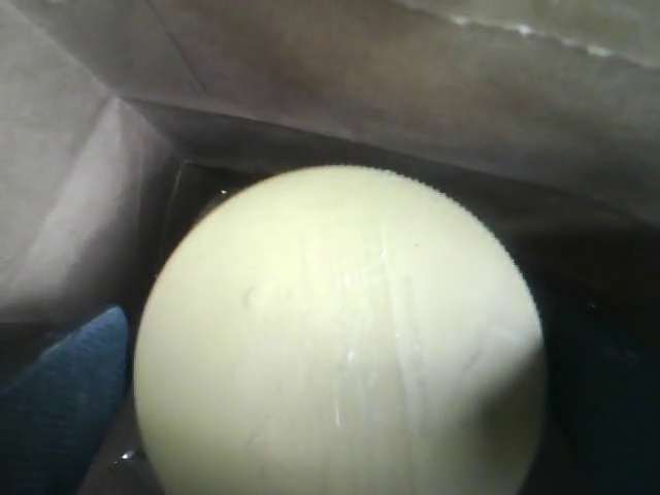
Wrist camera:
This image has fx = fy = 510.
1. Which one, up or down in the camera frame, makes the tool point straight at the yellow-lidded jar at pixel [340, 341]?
To point straight at the yellow-lidded jar at pixel [340, 341], the robot's hand shifts in its camera picture up.
